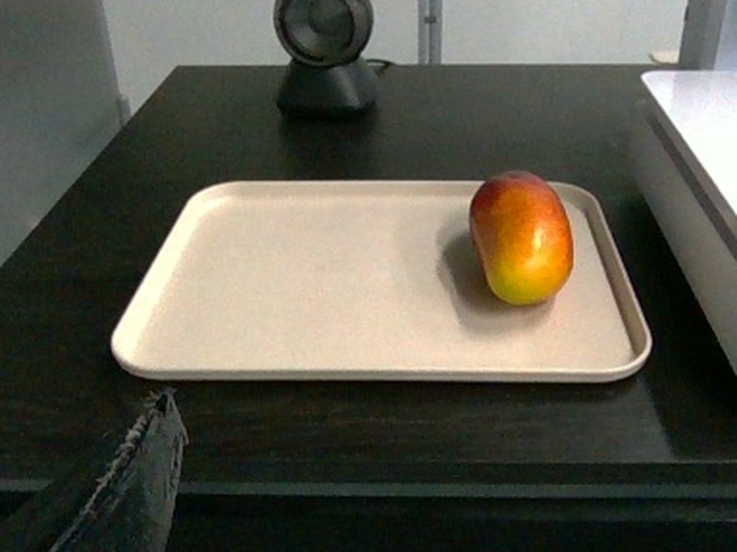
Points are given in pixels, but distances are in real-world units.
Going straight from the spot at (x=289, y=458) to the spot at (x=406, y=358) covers 0.089 metres.
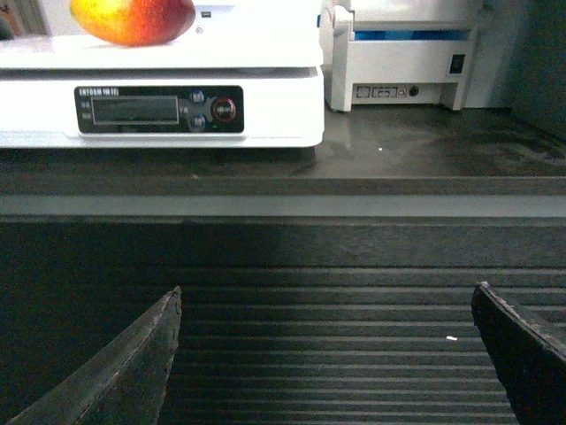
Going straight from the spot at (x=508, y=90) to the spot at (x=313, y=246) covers 0.363 metres.
